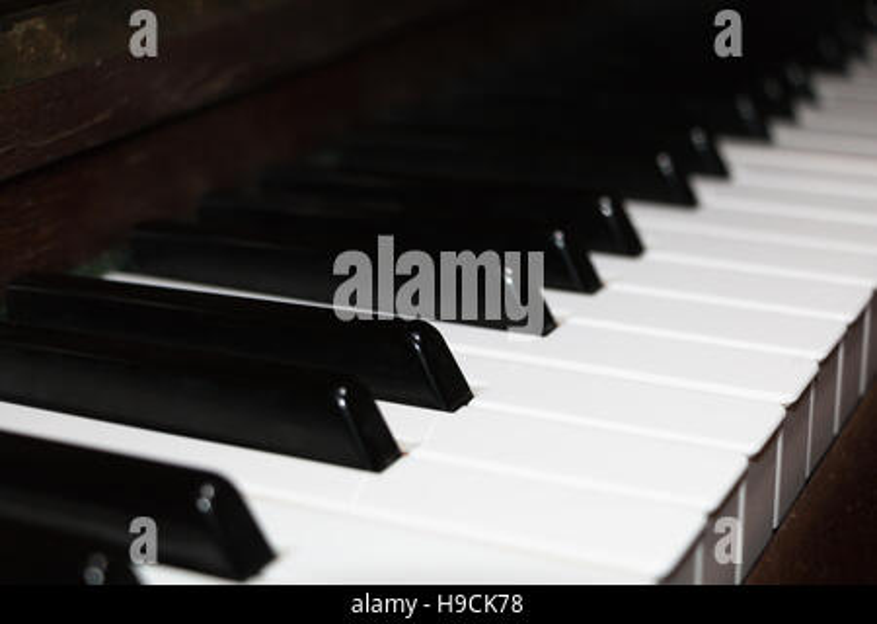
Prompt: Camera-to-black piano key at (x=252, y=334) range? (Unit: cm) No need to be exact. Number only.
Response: 38

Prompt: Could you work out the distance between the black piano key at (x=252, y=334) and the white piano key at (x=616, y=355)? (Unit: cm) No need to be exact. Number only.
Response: 6

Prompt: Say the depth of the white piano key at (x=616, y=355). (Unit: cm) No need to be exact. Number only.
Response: 39

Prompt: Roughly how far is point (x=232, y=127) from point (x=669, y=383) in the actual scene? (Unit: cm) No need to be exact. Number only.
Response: 14

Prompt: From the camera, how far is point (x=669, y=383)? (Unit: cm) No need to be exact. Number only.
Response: 38

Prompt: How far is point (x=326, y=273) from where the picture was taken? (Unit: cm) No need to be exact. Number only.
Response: 42

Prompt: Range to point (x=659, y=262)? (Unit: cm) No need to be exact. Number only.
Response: 44

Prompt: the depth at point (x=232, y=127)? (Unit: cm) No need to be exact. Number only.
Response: 48

